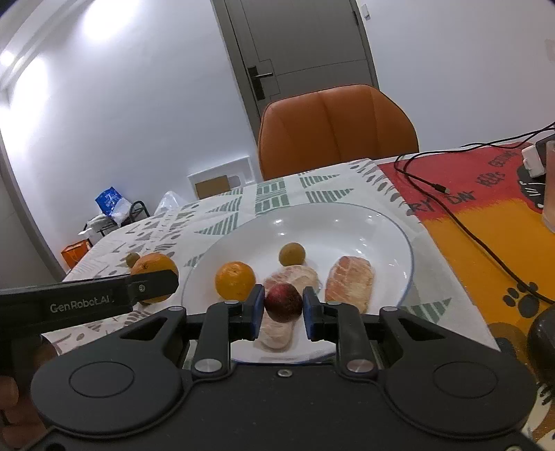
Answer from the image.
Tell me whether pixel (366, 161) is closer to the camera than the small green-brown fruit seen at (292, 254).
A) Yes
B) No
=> B) No
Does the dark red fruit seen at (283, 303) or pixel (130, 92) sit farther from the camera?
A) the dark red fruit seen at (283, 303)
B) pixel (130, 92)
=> B) pixel (130, 92)
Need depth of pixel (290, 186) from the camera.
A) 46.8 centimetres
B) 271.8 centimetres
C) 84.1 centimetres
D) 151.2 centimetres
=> A) 46.8 centimetres
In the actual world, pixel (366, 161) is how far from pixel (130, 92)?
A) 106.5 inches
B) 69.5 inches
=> B) 69.5 inches
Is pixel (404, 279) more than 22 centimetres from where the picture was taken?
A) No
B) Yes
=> A) No
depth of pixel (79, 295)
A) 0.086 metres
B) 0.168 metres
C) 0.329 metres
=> A) 0.086 metres
